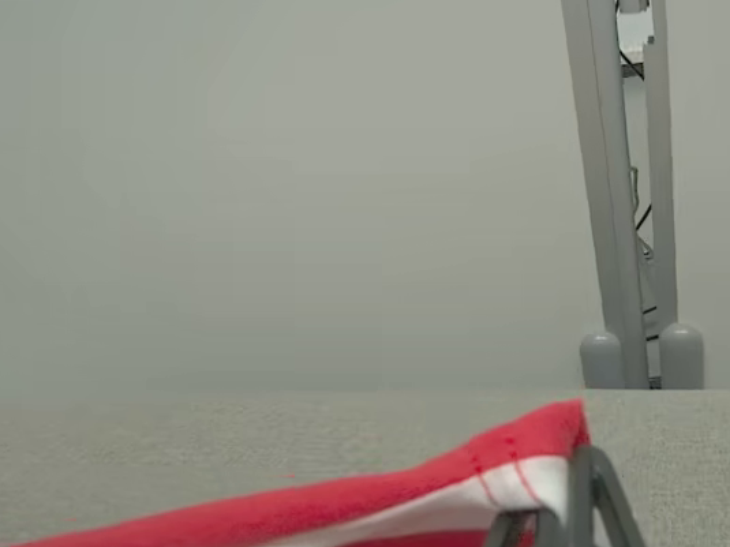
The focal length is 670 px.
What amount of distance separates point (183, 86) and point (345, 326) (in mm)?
242

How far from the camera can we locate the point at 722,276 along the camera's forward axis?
52.6cm

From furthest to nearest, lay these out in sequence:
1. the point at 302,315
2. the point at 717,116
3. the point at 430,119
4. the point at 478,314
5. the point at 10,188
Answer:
the point at 10,188 → the point at 302,315 → the point at 478,314 → the point at 430,119 → the point at 717,116

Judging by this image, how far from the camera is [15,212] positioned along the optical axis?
807 mm

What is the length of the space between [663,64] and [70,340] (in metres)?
0.70

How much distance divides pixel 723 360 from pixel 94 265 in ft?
2.10

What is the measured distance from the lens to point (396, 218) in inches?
24.66

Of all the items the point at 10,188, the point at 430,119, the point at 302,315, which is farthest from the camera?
the point at 10,188

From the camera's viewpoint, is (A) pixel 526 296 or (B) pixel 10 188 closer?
(A) pixel 526 296

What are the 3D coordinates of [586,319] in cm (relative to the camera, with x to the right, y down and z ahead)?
(19.5, 3.7, 59.2)

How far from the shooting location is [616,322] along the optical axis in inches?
22.97

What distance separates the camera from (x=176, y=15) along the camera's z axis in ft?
2.06

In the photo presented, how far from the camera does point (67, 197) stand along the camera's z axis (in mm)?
769

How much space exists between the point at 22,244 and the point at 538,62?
0.58m

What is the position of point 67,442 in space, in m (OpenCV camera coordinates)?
(-0.158, 0.094, 0.406)

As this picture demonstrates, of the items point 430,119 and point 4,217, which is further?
point 4,217

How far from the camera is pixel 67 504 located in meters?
0.34

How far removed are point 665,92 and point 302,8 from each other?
279 mm

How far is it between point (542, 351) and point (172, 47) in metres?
0.40

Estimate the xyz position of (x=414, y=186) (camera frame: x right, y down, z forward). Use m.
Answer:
(0.042, -0.073, 0.606)

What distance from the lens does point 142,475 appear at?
348 millimetres

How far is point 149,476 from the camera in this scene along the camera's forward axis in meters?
0.34

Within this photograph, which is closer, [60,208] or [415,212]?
[415,212]
